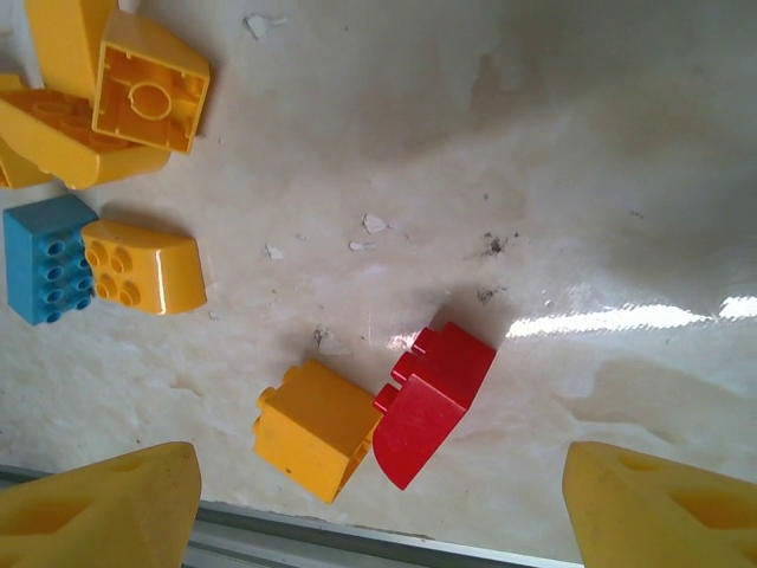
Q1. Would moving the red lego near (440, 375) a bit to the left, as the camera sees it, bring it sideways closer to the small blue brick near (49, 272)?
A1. Yes.

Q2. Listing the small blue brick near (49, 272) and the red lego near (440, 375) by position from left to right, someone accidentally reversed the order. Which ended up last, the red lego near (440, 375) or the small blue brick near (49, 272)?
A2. The small blue brick.

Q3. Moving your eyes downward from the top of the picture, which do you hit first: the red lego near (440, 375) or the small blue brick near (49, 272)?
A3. The small blue brick.

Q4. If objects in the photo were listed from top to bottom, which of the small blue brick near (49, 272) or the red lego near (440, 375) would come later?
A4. The red lego.

